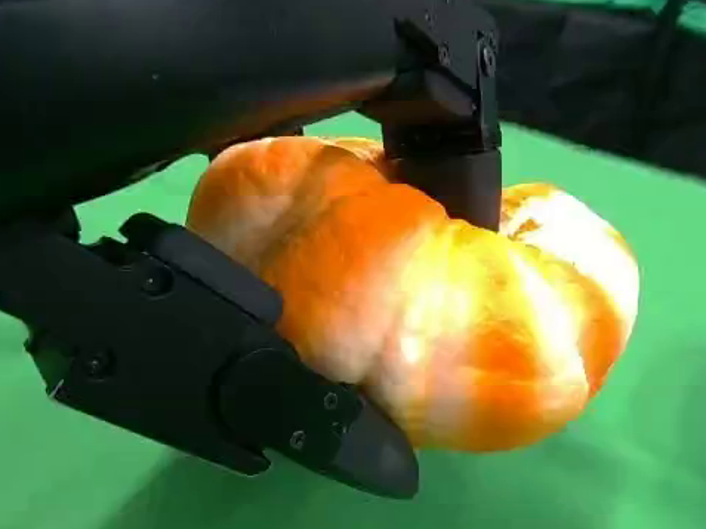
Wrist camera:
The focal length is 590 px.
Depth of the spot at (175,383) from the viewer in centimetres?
Looks like 8.6 centimetres.
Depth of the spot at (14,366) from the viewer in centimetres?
Looks like 23.5 centimetres.
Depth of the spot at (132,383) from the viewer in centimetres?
Looks like 8.2 centimetres.
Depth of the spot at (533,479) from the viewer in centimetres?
Looks like 19.4 centimetres.
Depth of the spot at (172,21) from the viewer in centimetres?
Looks like 6.3 centimetres.
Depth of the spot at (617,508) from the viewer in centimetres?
Looks like 18.4 centimetres.
